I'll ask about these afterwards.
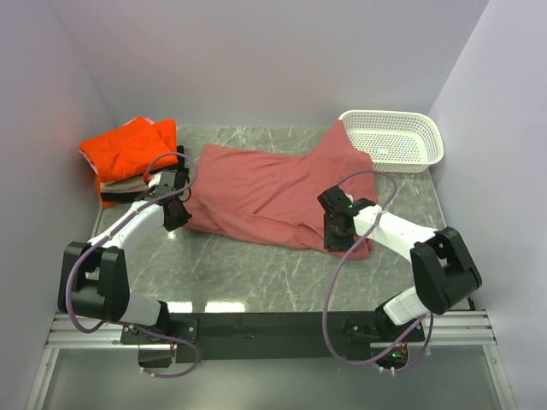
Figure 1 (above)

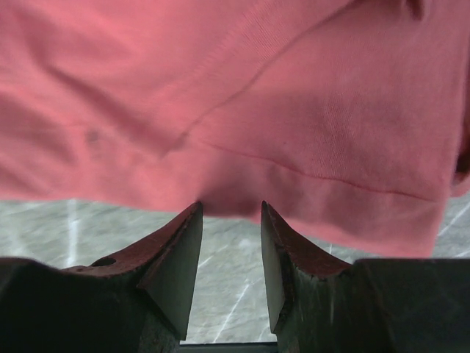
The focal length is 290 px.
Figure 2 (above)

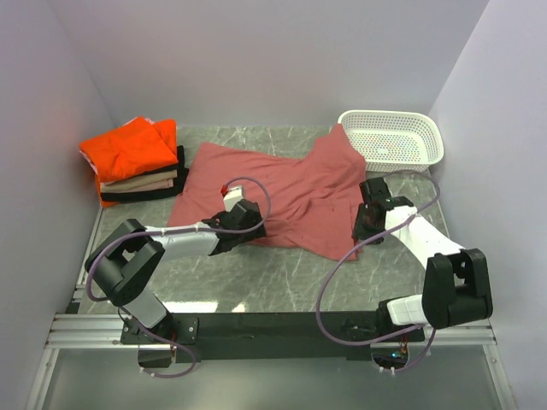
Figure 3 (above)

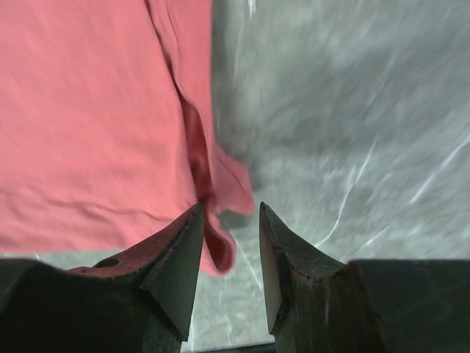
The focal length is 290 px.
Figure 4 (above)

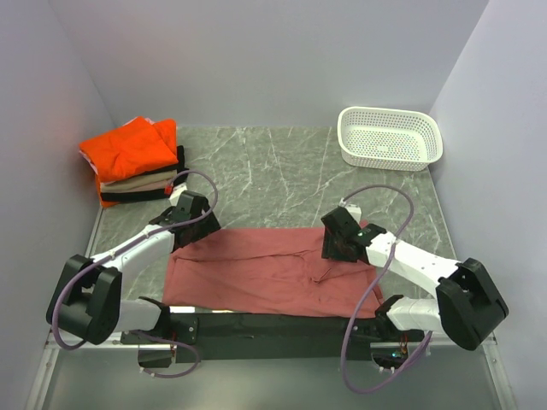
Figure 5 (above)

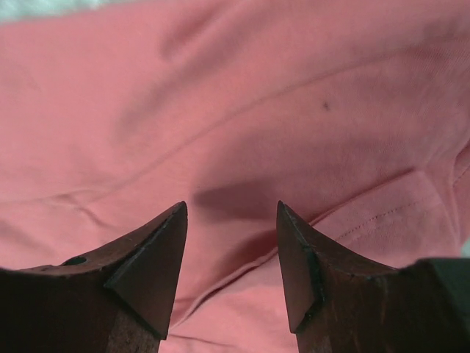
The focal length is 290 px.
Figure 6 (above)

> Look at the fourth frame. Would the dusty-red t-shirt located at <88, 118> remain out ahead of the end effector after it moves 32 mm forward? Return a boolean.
True
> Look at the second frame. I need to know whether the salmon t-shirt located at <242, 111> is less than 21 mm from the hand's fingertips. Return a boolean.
False
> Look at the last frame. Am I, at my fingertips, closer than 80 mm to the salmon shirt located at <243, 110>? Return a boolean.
True
